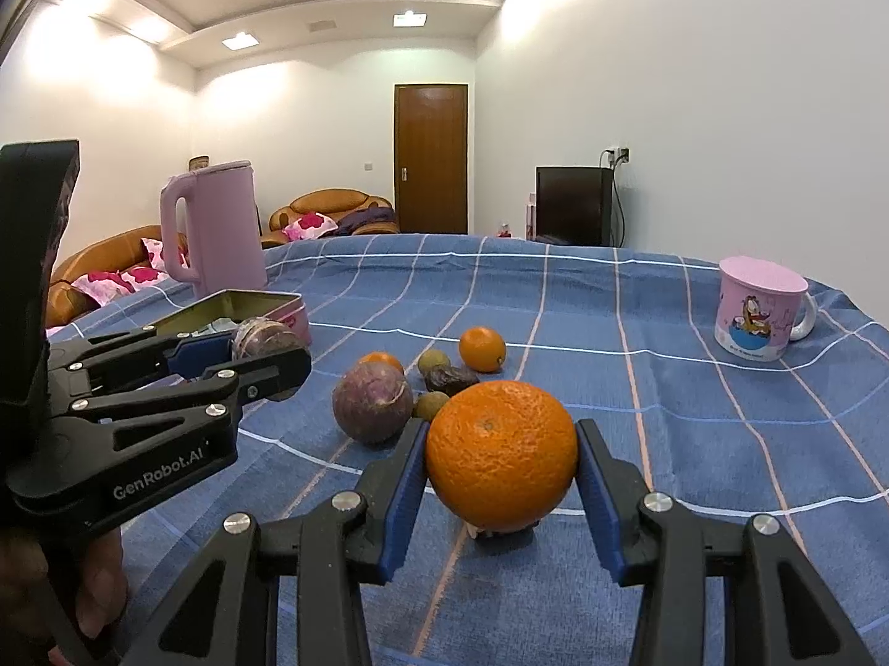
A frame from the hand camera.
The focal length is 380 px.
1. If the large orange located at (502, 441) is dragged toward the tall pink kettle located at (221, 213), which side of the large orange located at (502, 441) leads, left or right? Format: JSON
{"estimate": "left"}
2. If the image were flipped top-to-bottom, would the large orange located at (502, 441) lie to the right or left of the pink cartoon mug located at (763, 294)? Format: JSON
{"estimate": "left"}
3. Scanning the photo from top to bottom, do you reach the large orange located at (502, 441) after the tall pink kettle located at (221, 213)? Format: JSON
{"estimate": "yes"}
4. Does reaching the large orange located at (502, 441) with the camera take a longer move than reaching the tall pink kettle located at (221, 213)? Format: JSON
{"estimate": "no"}
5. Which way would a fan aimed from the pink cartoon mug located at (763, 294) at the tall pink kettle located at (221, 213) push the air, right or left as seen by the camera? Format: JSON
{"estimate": "left"}
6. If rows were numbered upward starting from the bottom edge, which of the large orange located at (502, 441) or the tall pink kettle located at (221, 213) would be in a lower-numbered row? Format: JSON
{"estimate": "the large orange"}
